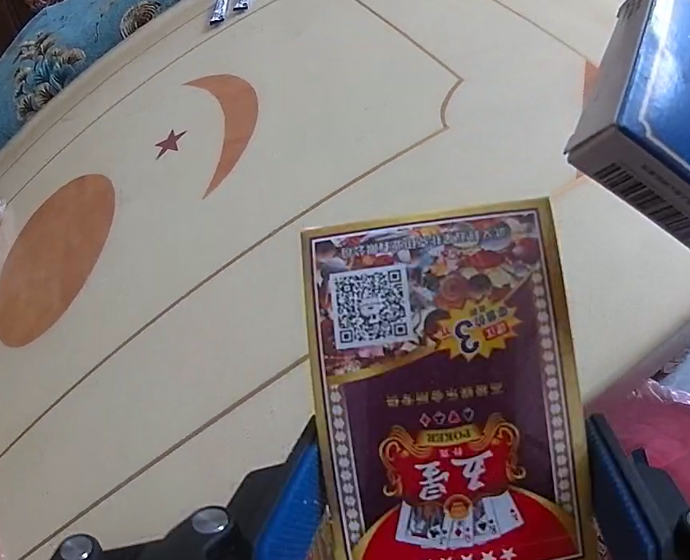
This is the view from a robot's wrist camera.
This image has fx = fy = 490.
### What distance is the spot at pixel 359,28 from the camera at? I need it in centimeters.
46.5 cm.

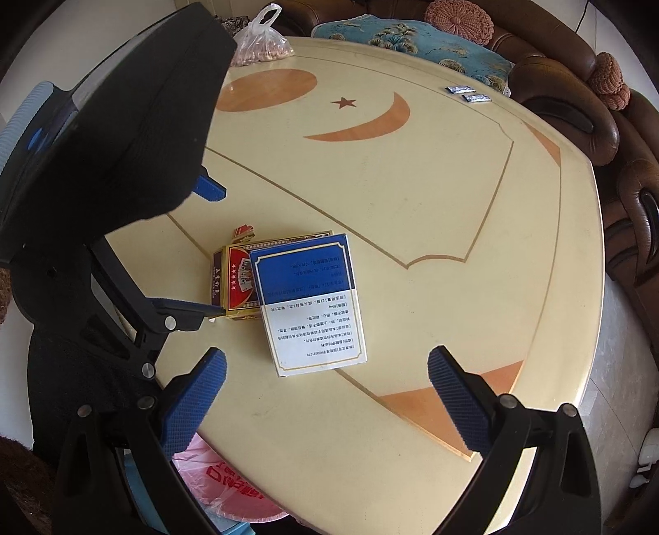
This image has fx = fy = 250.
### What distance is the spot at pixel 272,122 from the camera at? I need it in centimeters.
30.3 cm.

